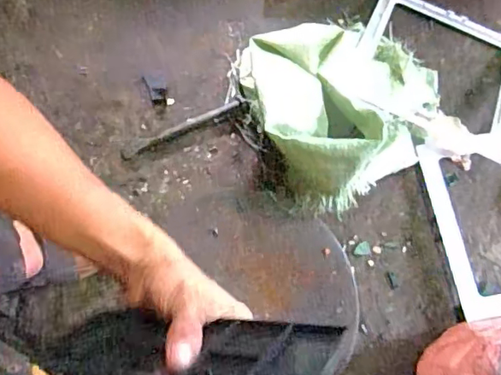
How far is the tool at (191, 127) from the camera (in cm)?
68.5
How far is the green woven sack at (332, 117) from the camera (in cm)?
64.5
